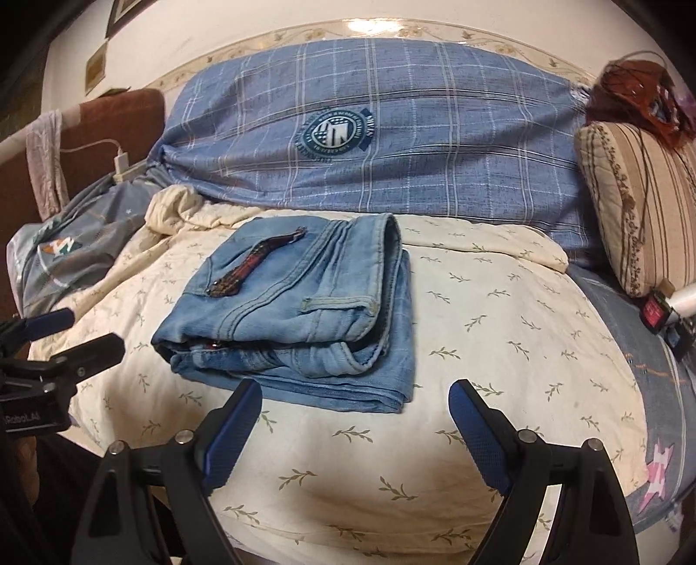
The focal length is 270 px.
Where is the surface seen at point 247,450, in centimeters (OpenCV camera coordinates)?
(-7.5, 10.3, 15.8)

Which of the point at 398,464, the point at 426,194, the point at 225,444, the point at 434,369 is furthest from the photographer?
the point at 426,194

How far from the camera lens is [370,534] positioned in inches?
4.73

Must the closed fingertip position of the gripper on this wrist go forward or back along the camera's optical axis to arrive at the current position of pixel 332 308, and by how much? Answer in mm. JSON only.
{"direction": "forward", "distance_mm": 45}

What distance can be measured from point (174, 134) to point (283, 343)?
2.196 feet

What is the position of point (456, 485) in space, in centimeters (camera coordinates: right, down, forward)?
(6.7, 11.8, 13.6)

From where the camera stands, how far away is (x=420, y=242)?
0.36 metres

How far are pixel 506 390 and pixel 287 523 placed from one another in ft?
0.61

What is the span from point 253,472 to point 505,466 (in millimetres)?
158

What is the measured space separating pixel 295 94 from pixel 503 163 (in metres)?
0.44

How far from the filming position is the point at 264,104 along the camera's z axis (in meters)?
0.45

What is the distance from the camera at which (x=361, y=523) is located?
0.413 feet

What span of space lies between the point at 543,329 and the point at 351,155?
1.419 ft

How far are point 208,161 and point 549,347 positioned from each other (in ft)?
2.15

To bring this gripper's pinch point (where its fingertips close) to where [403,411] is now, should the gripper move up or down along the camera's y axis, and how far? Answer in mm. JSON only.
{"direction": "down", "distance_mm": 40}

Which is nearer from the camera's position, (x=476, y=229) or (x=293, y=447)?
(x=293, y=447)

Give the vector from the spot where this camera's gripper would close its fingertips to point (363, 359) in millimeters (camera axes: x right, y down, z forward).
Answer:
(5, 0, 47)

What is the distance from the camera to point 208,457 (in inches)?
2.42

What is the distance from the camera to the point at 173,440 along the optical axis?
0.209 feet

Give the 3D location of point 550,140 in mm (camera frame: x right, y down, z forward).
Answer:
(396, -332, 350)

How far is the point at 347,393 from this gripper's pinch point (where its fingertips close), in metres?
0.05

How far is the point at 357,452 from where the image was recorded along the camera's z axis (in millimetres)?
160

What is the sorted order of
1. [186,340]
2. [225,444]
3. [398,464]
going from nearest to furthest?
[225,444] → [398,464] → [186,340]

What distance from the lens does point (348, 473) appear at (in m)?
0.15

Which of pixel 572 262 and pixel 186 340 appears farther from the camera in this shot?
pixel 572 262

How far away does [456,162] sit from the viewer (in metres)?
0.41

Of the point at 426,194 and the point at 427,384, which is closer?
the point at 427,384
